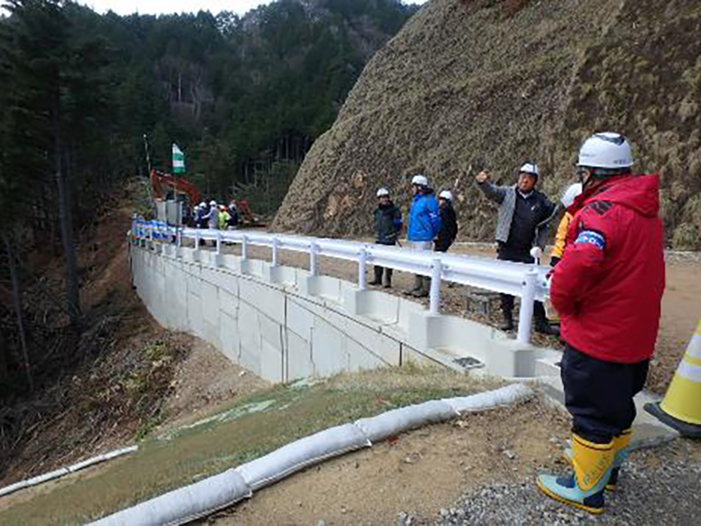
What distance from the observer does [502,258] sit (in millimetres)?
6205

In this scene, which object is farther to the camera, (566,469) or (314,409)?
(314,409)

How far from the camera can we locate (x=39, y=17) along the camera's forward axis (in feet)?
78.6

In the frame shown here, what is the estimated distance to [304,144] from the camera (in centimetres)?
7022

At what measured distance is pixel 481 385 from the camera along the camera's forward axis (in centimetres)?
457

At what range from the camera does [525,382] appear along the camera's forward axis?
14.5 feet

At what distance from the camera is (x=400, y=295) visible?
7.63 m

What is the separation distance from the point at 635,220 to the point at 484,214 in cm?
1857

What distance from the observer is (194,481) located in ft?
11.2

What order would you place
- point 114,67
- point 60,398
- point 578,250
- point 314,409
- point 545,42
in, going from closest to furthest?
point 578,250 < point 314,409 < point 60,398 < point 545,42 < point 114,67

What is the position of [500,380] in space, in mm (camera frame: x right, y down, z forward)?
(1348, 1056, 4640)

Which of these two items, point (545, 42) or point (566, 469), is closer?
point (566, 469)

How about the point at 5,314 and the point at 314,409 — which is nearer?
the point at 314,409

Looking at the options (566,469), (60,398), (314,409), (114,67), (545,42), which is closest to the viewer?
(566,469)

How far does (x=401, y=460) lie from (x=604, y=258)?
1.76 m

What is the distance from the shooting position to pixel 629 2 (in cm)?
1956

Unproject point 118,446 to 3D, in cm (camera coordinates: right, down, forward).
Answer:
(-538, 427, 1197)

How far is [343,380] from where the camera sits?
611 centimetres

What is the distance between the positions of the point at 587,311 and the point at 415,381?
2408mm

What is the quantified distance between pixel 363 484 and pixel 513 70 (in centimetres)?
2451

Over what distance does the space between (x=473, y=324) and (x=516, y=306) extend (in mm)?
1832

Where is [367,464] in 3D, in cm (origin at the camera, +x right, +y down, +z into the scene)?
(11, 128, 328)

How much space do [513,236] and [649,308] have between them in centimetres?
344
